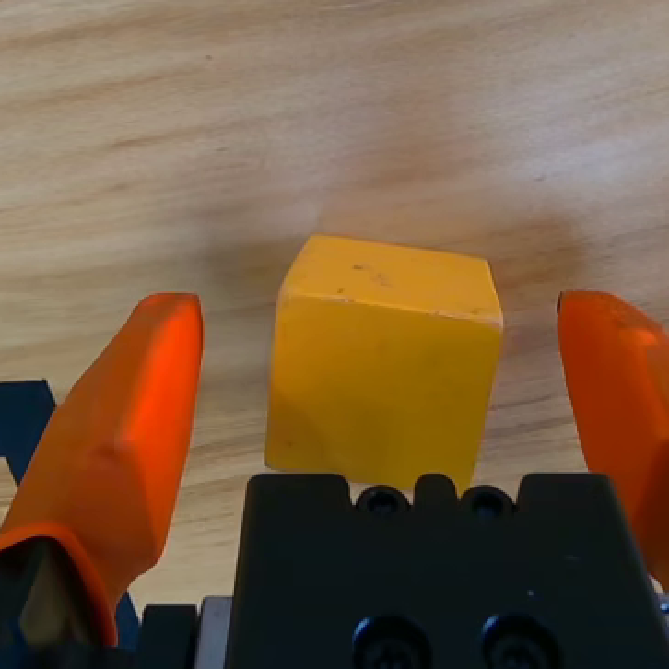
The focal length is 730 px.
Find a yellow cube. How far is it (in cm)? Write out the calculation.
Location: (386, 330)
Endpoints: (273, 348), (492, 380)
Size in the image = √((492 − 273)² + (380 − 348)²) = 221 px
Physical size ≈ 3.7 cm
Depth = focal length × physical size / size in the image = 730 × 3.7 / 221 = 12.2 cm
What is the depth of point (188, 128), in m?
0.159
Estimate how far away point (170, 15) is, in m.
0.151
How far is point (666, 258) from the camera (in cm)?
15.9
